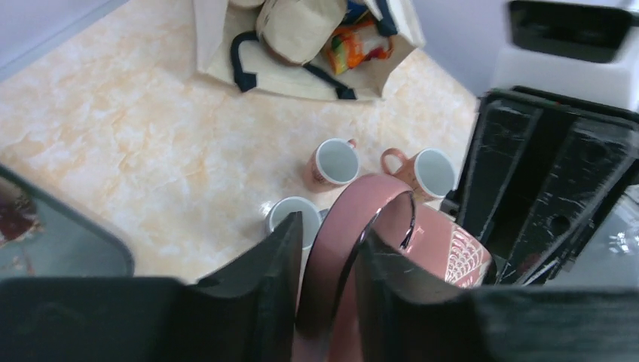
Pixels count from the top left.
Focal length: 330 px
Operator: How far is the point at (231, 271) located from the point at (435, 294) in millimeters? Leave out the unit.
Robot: 49
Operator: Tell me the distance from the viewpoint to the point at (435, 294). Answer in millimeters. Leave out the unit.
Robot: 67
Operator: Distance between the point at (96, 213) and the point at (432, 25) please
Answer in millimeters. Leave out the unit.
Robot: 758
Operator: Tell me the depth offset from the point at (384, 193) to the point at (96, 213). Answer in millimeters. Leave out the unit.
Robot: 280
